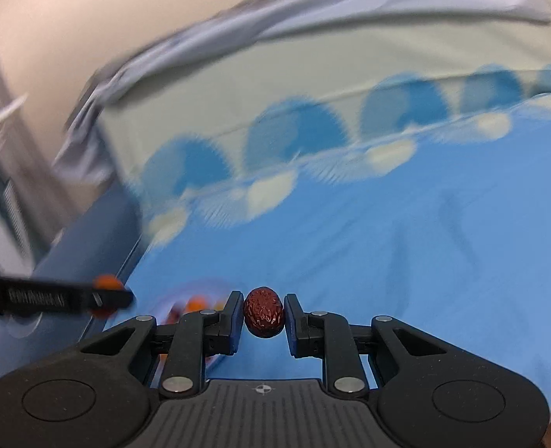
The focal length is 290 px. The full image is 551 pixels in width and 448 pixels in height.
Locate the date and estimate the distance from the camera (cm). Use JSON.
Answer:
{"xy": [264, 312], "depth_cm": 12.9}

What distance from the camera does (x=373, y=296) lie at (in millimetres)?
355

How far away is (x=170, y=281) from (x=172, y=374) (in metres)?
0.547

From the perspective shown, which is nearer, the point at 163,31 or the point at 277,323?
the point at 277,323

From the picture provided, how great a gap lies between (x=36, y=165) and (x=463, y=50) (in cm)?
152.6

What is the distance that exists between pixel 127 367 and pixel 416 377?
7.0cm

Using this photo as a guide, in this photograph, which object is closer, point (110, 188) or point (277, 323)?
point (277, 323)

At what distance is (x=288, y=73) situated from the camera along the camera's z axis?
647mm

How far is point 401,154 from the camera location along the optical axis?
1.995ft

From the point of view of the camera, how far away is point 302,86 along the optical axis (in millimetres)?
658

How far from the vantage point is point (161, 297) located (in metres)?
0.528

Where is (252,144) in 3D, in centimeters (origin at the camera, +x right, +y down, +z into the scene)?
(-5.8, -20.3, 72.0)

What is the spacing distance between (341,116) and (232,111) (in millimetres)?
272

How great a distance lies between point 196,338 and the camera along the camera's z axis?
78 millimetres

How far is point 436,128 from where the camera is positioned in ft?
2.104

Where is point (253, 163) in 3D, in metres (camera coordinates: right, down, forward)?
(-0.056, -0.155, 0.740)

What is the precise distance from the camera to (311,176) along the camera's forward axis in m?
0.682

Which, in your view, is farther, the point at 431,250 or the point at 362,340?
the point at 431,250
